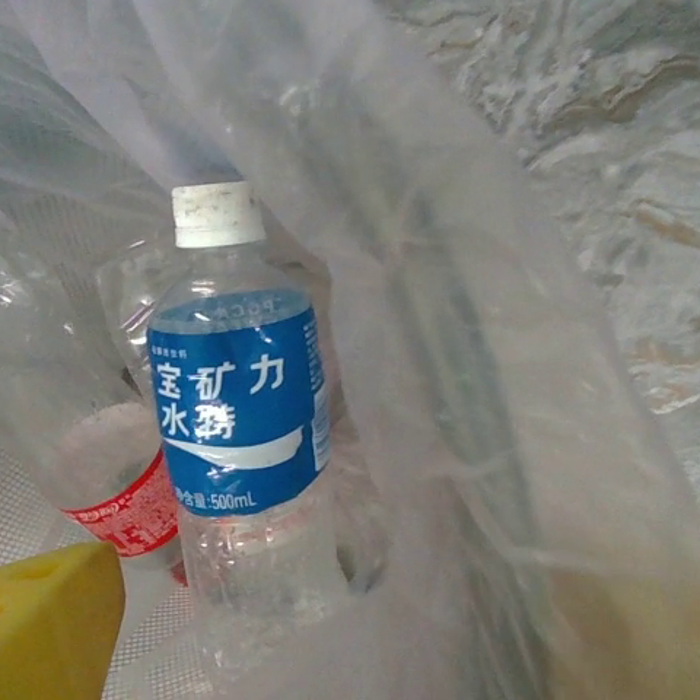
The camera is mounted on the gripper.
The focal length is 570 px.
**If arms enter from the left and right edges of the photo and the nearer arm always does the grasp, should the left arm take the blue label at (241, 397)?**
yes

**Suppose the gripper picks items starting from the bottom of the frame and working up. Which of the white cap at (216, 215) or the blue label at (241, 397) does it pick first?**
the blue label

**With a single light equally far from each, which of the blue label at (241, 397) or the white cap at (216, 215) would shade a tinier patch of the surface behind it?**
the white cap

